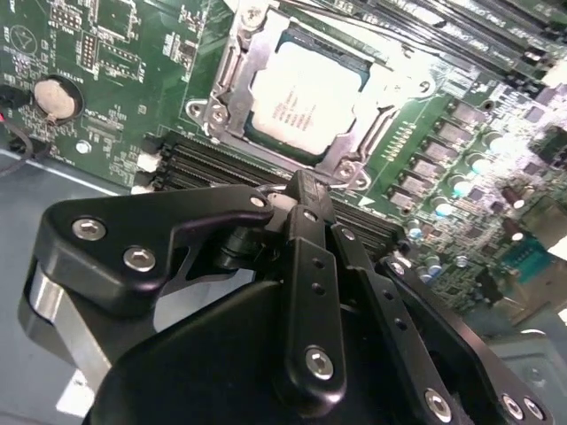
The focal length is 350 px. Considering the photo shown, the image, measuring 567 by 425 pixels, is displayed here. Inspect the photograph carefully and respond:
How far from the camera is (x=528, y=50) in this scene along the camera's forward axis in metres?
0.14

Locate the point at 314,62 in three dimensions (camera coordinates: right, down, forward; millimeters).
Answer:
(14, -64, 153)

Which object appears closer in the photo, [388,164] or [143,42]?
[143,42]

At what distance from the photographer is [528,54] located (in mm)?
145

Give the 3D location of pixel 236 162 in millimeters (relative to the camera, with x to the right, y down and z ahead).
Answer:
(-25, -26, 190)

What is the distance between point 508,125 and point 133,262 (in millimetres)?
177

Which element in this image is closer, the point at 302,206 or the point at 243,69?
the point at 302,206

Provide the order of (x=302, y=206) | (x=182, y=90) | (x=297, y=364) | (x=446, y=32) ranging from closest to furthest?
(x=297, y=364) → (x=302, y=206) → (x=446, y=32) → (x=182, y=90)

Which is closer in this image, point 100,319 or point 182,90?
point 100,319

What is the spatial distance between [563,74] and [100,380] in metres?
0.18

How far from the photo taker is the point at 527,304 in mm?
200

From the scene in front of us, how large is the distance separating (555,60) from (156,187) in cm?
19.2

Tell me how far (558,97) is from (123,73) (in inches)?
8.06

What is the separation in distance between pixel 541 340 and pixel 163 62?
23.6 centimetres

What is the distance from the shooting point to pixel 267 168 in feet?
0.63

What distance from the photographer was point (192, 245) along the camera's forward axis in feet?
0.31

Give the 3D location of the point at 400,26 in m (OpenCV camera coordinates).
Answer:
(0.050, -0.078, 0.147)

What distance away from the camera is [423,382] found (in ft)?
0.23

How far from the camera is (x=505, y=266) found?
214 mm

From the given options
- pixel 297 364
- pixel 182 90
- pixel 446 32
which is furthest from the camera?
pixel 182 90

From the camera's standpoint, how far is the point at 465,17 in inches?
5.62

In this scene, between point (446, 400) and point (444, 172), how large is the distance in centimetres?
14.0

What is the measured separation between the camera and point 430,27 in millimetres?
146
